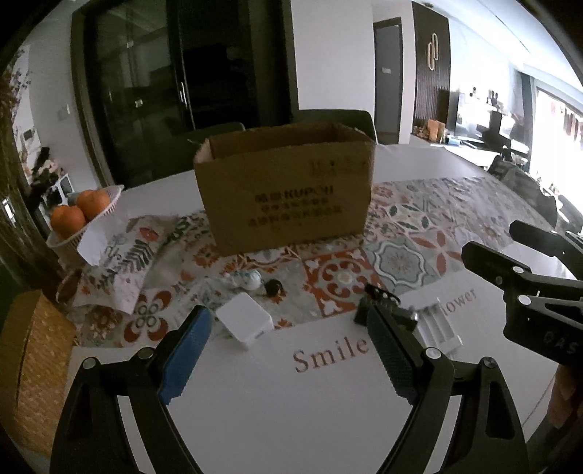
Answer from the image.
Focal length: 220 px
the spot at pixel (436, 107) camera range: 80.2 inches
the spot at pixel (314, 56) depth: 41.2 inches
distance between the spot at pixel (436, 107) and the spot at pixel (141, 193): 129.1 inches
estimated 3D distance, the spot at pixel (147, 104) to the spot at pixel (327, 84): 49.0 inches
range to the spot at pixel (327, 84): 47.2 inches
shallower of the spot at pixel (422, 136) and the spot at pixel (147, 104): the spot at pixel (147, 104)
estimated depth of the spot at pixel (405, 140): 97.7 inches
